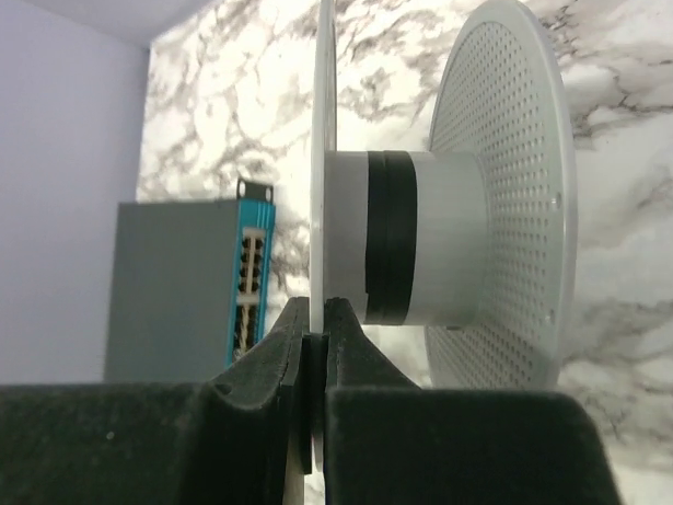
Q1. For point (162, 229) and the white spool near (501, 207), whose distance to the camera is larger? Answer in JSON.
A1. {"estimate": "point (162, 229)"}

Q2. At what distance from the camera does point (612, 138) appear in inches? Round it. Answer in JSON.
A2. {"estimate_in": 9}

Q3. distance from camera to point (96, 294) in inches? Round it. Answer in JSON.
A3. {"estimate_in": 26}

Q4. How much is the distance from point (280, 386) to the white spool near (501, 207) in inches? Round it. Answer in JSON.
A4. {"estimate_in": 4}

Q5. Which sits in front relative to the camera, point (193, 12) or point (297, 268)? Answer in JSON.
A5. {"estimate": "point (297, 268)"}

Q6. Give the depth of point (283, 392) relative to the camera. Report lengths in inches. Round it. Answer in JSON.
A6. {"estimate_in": 3}

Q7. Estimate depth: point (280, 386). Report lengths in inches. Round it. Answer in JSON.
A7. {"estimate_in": 3}

